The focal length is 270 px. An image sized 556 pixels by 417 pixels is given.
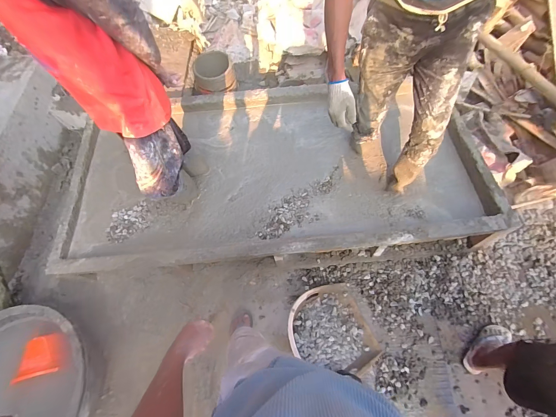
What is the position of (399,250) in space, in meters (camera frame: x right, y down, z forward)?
(0.606, 0.209, 1.366)

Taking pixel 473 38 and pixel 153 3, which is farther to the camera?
pixel 153 3

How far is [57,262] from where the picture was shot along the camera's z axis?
1187mm

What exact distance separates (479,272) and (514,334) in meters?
0.298

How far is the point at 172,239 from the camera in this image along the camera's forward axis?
1.291m

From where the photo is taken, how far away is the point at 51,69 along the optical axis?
636 mm

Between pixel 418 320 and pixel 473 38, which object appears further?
pixel 418 320

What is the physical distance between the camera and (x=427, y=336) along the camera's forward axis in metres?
1.309

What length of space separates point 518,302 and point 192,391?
1.603 metres

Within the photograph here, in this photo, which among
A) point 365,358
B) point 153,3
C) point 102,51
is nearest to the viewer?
point 102,51

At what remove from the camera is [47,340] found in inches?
47.53

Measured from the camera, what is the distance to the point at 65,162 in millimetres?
1714

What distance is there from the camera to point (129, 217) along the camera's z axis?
1330 millimetres

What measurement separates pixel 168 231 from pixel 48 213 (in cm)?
89.6

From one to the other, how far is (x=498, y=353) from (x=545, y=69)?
1536mm

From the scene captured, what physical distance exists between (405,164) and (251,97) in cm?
88.8

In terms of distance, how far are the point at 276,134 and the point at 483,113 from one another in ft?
3.974

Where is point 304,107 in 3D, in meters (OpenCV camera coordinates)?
(0.147, -0.560, 1.510)

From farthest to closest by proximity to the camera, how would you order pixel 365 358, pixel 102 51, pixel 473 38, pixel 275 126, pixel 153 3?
pixel 153 3 → pixel 275 126 → pixel 365 358 → pixel 473 38 → pixel 102 51

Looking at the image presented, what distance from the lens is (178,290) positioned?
4.571 feet

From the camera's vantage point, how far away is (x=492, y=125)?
155.7 cm

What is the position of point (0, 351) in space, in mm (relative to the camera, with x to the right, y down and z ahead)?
(-1237, 637, 1210)
